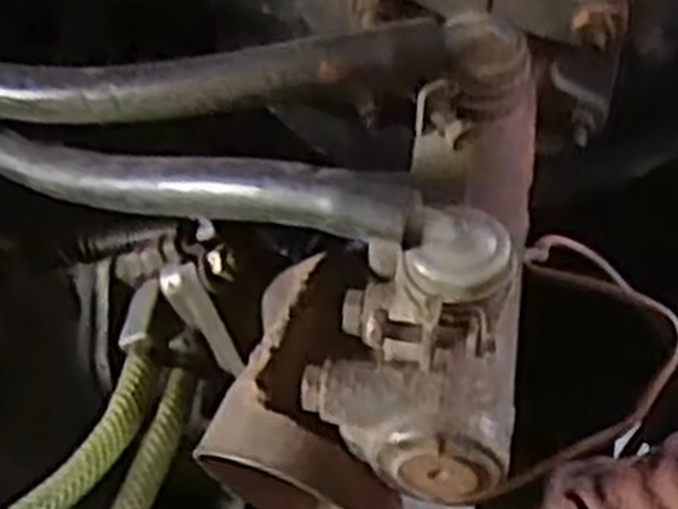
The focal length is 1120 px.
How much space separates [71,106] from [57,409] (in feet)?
0.46

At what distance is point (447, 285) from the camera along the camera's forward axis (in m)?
0.30

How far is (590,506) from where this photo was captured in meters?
0.33

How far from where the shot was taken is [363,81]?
346 mm

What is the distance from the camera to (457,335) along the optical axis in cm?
29.8

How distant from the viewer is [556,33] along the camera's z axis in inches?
15.46

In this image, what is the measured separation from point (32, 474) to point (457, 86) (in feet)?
0.73

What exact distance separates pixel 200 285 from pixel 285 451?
0.08 metres

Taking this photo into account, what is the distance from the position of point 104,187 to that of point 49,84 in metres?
0.04

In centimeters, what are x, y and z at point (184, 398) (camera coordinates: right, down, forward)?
(-5.0, 4.8, 37.4)

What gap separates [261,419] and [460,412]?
6.0cm

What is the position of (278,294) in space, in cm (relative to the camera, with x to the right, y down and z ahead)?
(-1.9, 1.4, 36.9)

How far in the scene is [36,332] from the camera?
0.46 metres

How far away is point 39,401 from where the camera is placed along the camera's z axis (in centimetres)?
45.1

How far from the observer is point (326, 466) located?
31.8cm

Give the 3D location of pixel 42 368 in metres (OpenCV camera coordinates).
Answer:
(-0.116, 0.046, 0.456)

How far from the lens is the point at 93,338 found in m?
0.42
